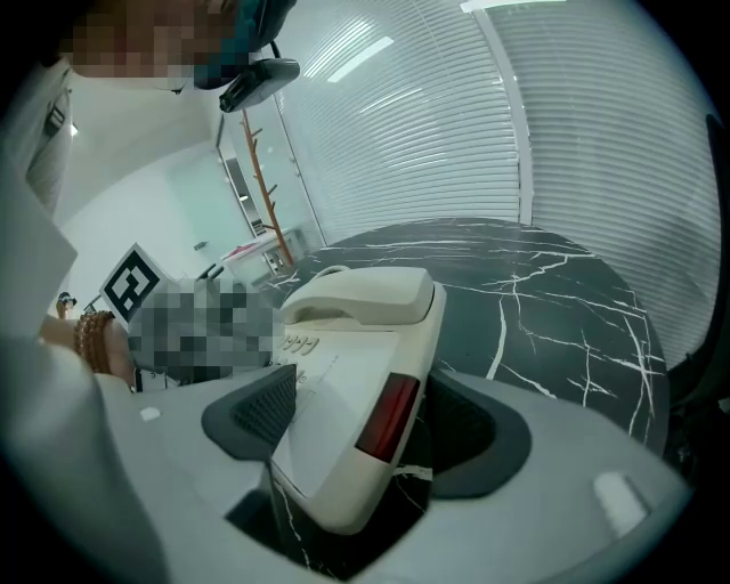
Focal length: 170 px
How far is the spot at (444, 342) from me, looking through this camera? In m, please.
0.172
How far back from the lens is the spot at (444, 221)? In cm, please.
53.3
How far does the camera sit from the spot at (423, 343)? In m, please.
0.080
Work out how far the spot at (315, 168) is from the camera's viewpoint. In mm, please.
876
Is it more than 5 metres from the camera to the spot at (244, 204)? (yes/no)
No
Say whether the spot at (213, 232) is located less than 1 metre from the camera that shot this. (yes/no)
No
